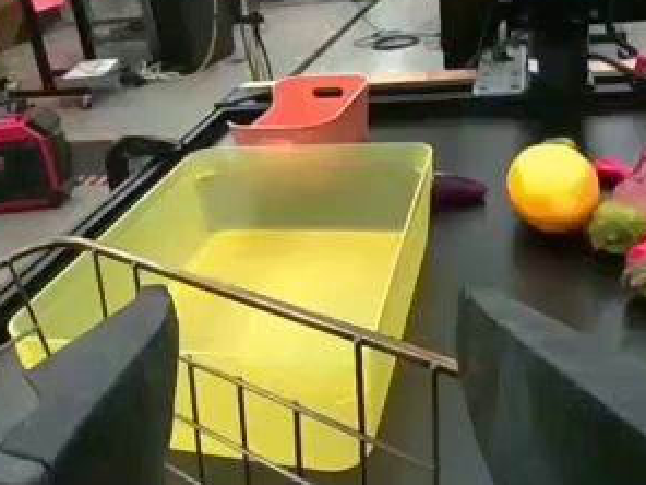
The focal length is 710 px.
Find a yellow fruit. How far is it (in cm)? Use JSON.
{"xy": [551, 178], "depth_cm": 46.0}
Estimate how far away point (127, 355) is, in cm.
8.1
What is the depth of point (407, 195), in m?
0.507
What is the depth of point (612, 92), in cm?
68.2
